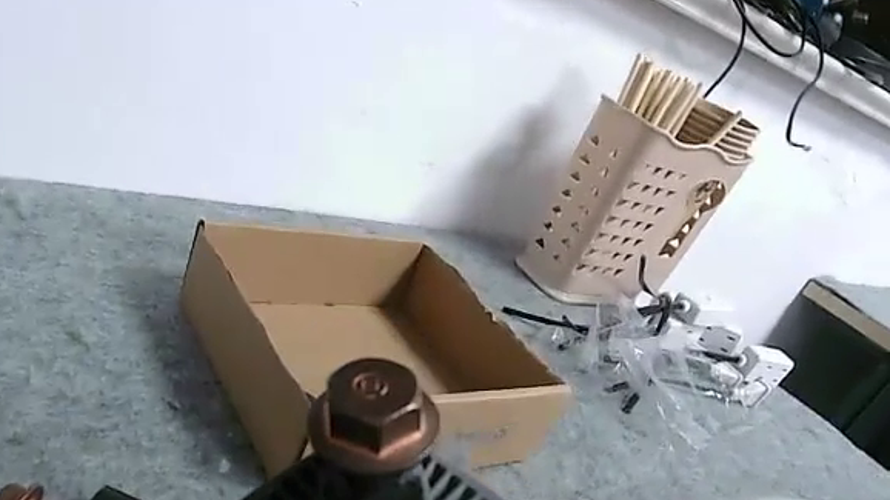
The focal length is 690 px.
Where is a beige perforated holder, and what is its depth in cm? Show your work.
Pixel: (644, 183)
Opposite edges: (583, 302), (672, 136)
Apparent size = sqrt((672 - 583)^2 + (302 - 136)^2) = 188 px
Real size ≈ 15.2 cm
Distance = focal length * real size / apparent size = 690 * 15.2 / 188 = 55.8 cm
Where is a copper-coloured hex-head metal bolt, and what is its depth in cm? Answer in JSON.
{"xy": [371, 417], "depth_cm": 10.3}
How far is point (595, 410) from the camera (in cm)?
45.7
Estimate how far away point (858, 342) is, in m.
1.05
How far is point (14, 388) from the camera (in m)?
0.28
